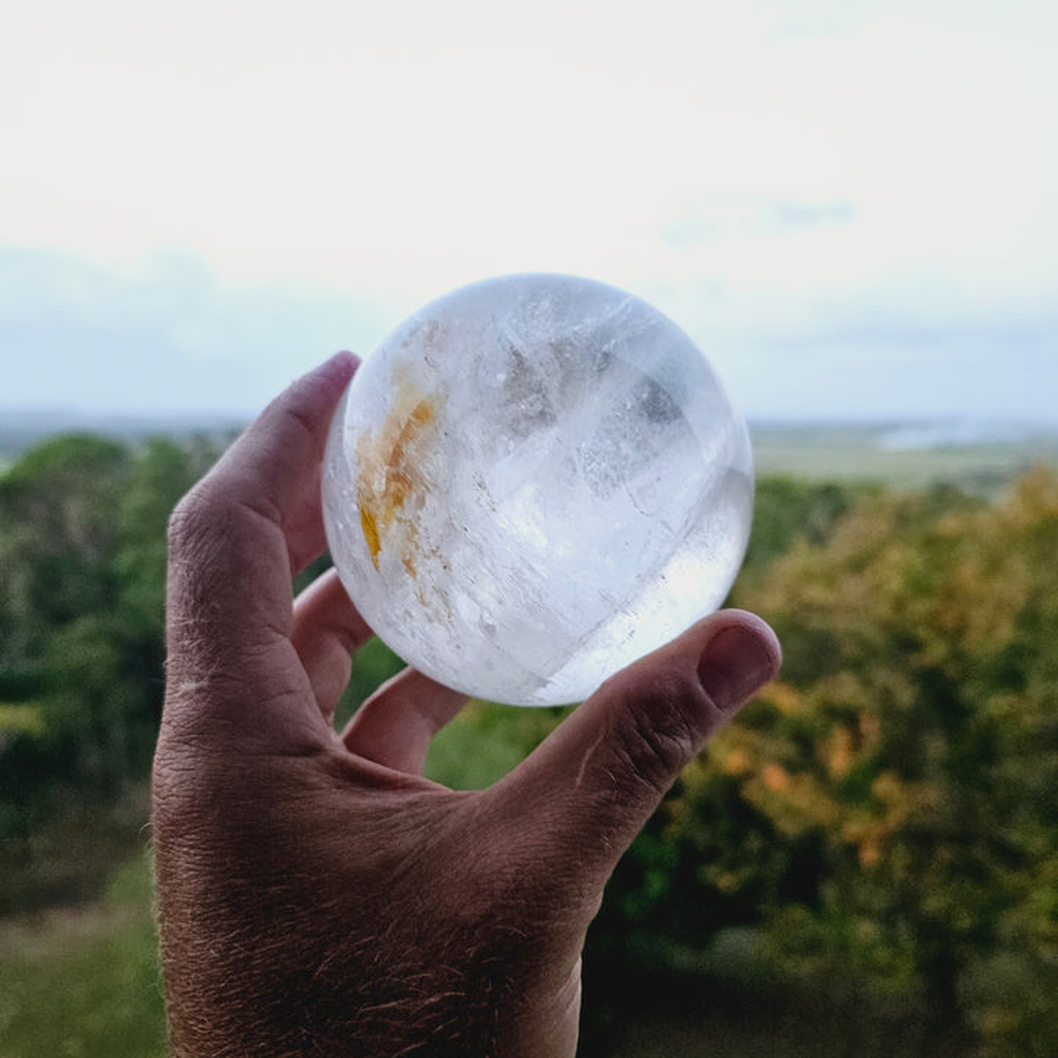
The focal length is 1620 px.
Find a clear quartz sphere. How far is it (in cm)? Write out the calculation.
Position in the image: (535, 487)
Edge pixels: (362, 610), (709, 363)
Apparent size = sqrt((709 - 362)^2 + (610 - 363)^2) = 426 px
Actual size ≈ 8.4 cm
Distance = focal length * actual size / apparent size = 1620 * 8.4 / 426 = 31.9 cm
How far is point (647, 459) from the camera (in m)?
0.315
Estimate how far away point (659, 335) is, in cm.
32.9
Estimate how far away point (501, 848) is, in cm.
30.6
